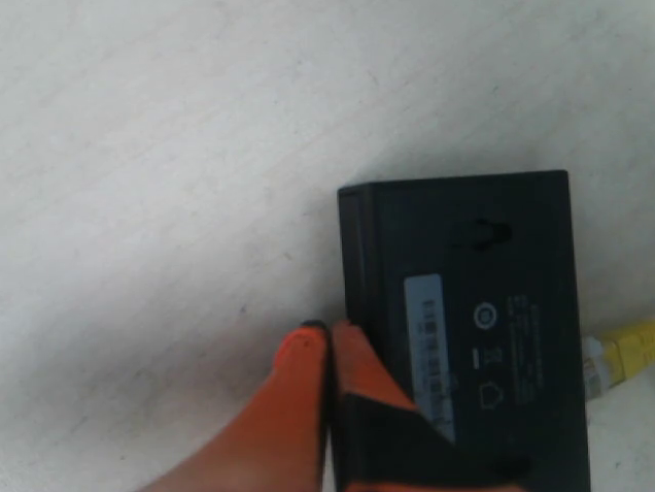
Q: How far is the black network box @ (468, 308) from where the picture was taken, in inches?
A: 4.5 inches
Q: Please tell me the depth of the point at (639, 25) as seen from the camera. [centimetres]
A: 15.9 centimetres
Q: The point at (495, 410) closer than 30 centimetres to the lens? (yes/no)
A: yes
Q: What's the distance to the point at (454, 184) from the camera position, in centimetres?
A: 11.2 centimetres
